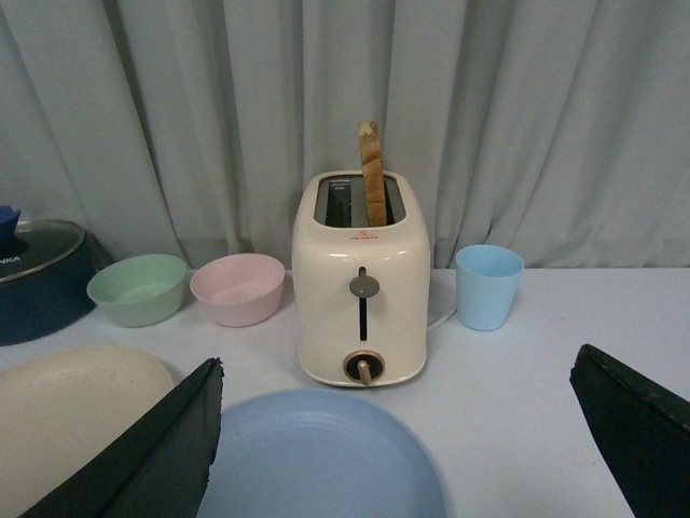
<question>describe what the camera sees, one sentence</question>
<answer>A toaster with a slice of bread sticking out stands on a white table among plates, bowls, a cup and a lidded pot, with a curtain behind and dark gripper fingers at the edges.</answer>
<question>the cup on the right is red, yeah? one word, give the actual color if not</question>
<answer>blue</answer>
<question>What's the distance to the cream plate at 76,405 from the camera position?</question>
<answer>414 mm</answer>
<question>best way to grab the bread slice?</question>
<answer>pinch the exposed top gently, pull straight up</answer>
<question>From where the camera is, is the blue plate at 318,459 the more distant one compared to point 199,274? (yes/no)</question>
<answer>No</answer>
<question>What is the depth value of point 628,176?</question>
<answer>526 mm</answer>
